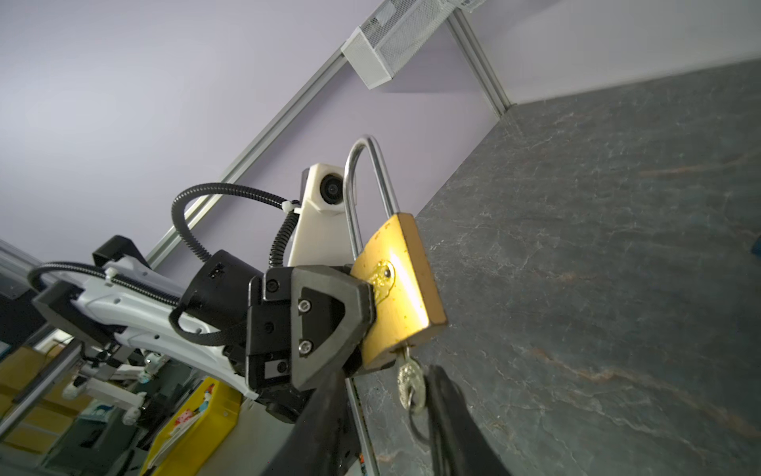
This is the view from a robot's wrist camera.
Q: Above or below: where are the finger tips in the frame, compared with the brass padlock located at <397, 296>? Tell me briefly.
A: The finger tips appear below the brass padlock located at <397, 296> in the frame.
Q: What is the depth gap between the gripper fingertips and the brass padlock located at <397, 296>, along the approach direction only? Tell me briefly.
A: 1.9 centimeters from the fingertips.
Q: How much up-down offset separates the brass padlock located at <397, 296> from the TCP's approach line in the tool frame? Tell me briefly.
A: 1.9 centimeters up.
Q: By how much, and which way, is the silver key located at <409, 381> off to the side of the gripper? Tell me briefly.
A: It's 0.9 centimeters to the right.
